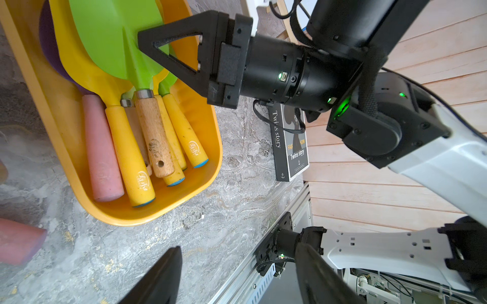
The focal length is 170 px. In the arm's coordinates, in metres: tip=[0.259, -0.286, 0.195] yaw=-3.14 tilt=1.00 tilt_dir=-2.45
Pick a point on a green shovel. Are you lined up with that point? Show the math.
Green shovel: at (109, 21)
Where the gripper would land if lowered vertically: (149, 218)
Gap right in the picture ~ -0.044 m
Gap up in the picture ~ 0.161 m
Picture right, in the arm's axes = (cos(yaw), sin(yaw)) = (cos(-3.14), sin(-3.14)) = (-1.000, -0.002)
Picture up, in the arm's axes = (-sin(yaw), cos(yaw)) = (0.002, -1.000)
Move = gap right * picture right + gap up * picture up = -0.044 * (-1.000, -0.002) + 0.161 * (0.002, -1.000) = (0.044, -0.161) m
Goal = tip + move = (0.259, -0.286) + (0.044, -0.161) = (0.303, -0.447) m
Length of the move = sqrt(0.044**2 + (-0.161)**2) = 0.167 m
Lined up (within 0.02 m)? 0.167 >= 0.02, so no
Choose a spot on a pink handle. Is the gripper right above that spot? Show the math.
Pink handle: at (107, 186)
Where the gripper would land if lowered vertically: (149, 218)
Gap right in the picture ~ -0.030 m
Gap up in the picture ~ 0.029 m
Picture right, in the arm's axes = (cos(yaw), sin(yaw)) = (cos(-3.14), sin(-3.14)) = (-1.000, -0.002)
Picture up, in the arm's axes = (-sin(yaw), cos(yaw)) = (0.002, -1.000)
Move = gap right * picture right + gap up * picture up = -0.030 * (-1.000, -0.002) + 0.029 * (0.002, -1.000) = (0.030, -0.029) m
Goal = tip + move = (0.259, -0.286) + (0.030, -0.029) = (0.289, -0.315) m
Length of the move = sqrt(0.030**2 + (-0.029)**2) = 0.042 m
Lined up (within 0.02 m)? 0.042 >= 0.02, so no
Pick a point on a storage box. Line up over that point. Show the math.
Storage box: at (56, 96)
Where the gripper would land if lowered vertically: (149, 218)
Gap right in the picture ~ -0.068 m
Gap up in the picture ~ 0.110 m
Picture right, in the arm's axes = (cos(yaw), sin(yaw)) = (cos(-3.14), sin(-3.14)) = (-1.000, -0.002)
Picture up, in the arm's axes = (-sin(yaw), cos(yaw)) = (0.002, -1.000)
Move = gap right * picture right + gap up * picture up = -0.068 * (-1.000, -0.002) + 0.110 * (0.002, -1.000) = (0.068, -0.110) m
Goal = tip + move = (0.259, -0.286) + (0.068, -0.110) = (0.327, -0.396) m
Length of the move = sqrt(0.068**2 + (-0.110)**2) = 0.129 m
Lined up before moving (within 0.02 m)? 0.129 >= 0.02, so no
